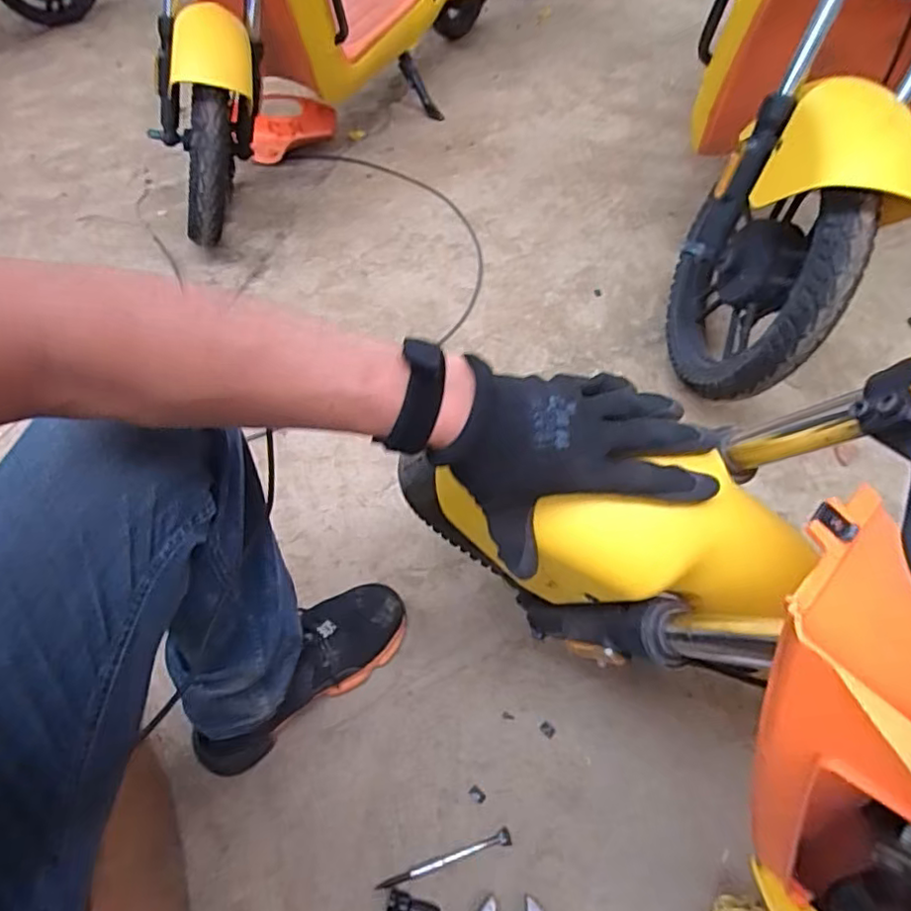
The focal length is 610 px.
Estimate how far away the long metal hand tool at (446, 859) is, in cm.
61.3
